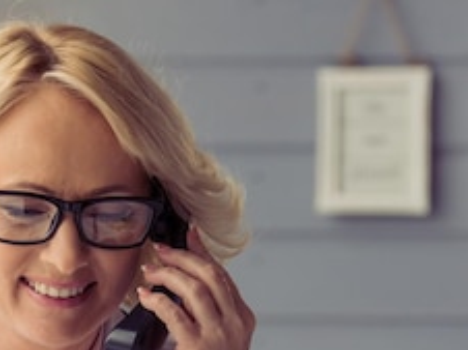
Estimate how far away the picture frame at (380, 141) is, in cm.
331.6
